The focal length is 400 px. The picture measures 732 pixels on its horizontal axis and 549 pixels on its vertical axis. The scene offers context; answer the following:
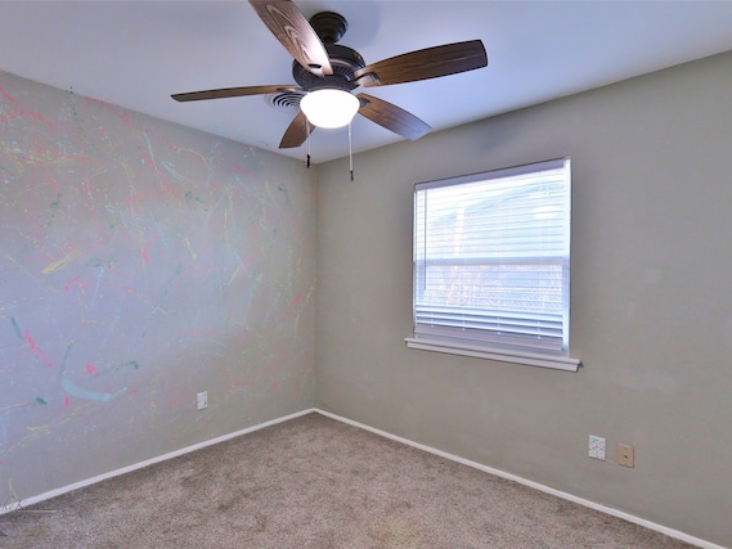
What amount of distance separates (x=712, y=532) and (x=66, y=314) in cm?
347

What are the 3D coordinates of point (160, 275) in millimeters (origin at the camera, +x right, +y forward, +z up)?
(-1379, 2658, -9)

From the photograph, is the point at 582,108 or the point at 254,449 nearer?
the point at 582,108

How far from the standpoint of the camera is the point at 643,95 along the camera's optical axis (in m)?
2.11

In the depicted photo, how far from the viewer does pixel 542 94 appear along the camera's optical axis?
2326 millimetres

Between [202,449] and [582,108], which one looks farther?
[202,449]

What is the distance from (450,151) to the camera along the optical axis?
283 centimetres

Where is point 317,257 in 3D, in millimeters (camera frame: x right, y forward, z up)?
(-454, 3711, 153)

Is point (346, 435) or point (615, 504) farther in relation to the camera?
point (346, 435)

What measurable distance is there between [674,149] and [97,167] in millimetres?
3140

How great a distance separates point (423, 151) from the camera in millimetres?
2980

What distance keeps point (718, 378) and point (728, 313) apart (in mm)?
306

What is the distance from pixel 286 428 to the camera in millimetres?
3270

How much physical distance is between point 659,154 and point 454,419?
196 cm

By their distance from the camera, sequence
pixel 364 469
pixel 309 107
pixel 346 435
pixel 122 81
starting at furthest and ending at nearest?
pixel 346 435 > pixel 364 469 > pixel 122 81 > pixel 309 107

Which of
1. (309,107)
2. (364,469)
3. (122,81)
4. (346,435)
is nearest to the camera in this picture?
(309,107)

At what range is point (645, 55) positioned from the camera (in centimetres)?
193

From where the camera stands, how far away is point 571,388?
232 centimetres

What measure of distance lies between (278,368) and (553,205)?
2.43m

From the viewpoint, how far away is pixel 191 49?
6.03 feet

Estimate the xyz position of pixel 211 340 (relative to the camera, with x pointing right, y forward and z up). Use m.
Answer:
(-1.14, 2.95, -0.49)

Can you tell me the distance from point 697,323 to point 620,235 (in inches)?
21.2

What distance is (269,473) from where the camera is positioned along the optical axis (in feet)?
8.31
